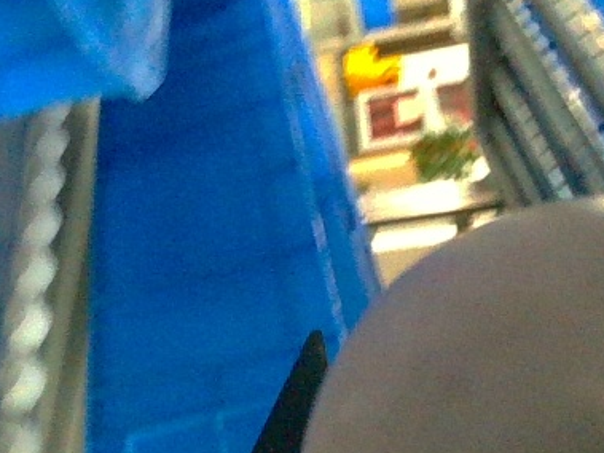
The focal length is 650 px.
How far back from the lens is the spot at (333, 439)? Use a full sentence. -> The spot at (333, 439) has a depth from the camera of 3.2 inches.
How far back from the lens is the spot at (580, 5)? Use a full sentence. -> The spot at (580, 5) has a depth from the camera of 30.8 inches.
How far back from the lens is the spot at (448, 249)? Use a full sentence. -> The spot at (448, 249) has a depth from the camera of 3.7 inches.
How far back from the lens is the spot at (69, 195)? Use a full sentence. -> The spot at (69, 195) has a depth from the camera of 17.4 inches.
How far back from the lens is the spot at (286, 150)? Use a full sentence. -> The spot at (286, 150) has a depth from the camera of 16.6 inches.
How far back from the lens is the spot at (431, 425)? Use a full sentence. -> The spot at (431, 425) has a depth from the camera of 2.9 inches.
